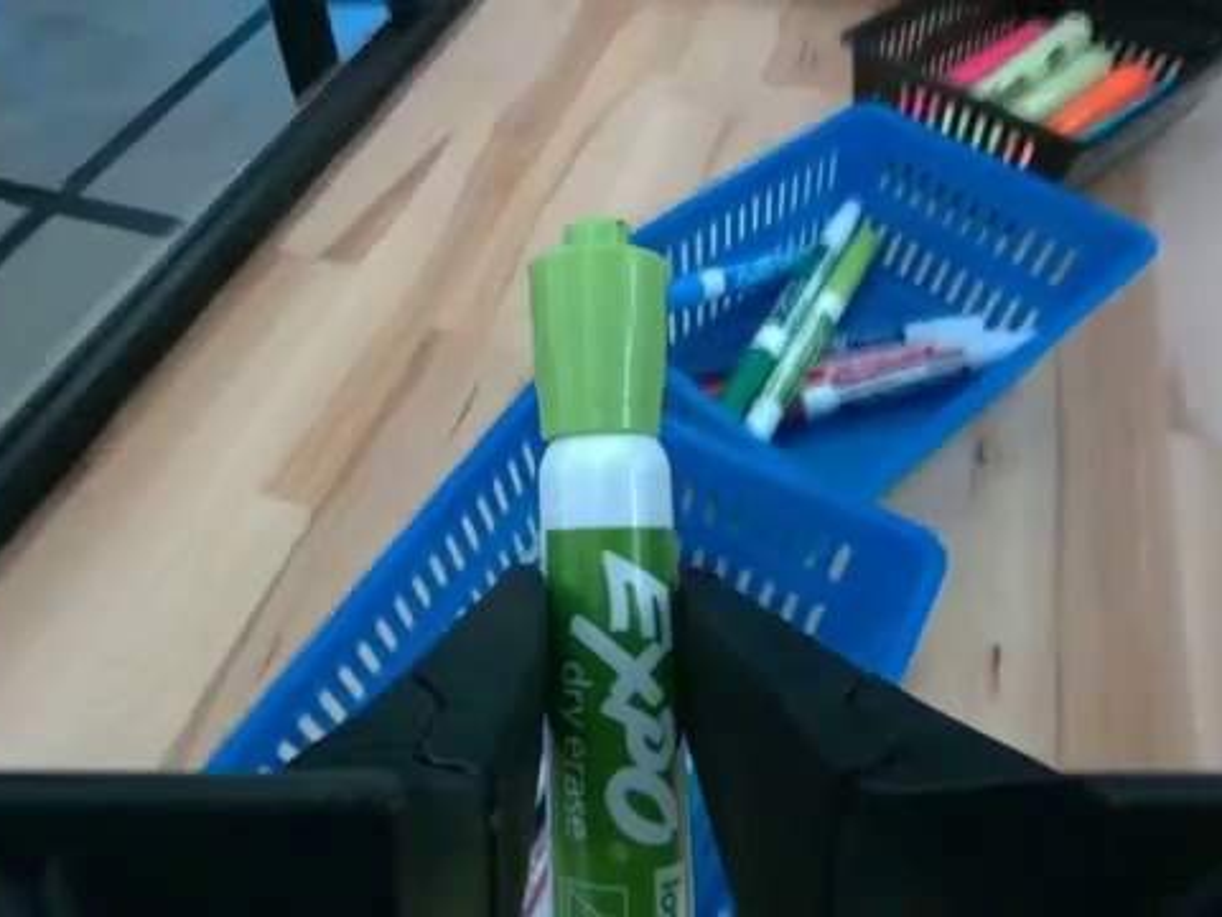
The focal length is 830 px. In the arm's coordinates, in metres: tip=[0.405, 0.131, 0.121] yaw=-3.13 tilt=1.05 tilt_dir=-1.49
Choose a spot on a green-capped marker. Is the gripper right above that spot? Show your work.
Green-capped marker: pixel (599, 513)
Where the gripper would land: (616, 610)
Offset right in the image: about -0.001 m
Offset up in the image: about 0.002 m
Image right, in the arm's axes = (cos(yaw), sin(yaw)) = (cos(-3.13), sin(-3.13)) = (-1.000, -0.012)
Image up, in the arm's axes = (-sin(yaw), cos(yaw)) = (0.012, -1.000)
Move = offset right * image right + offset up * image up = -0.001 * (-1.000, -0.012) + 0.002 * (0.012, -1.000) = (0.001, -0.002) m
Target = tip + move = (0.405, 0.131) + (0.001, -0.002) = (0.406, 0.129) m
Length of the move = sqrt(0.001^2 + (-0.002)^2) = 0.002 m
Lined up (within 0.02 m)? 0.002 < 0.02, so yes
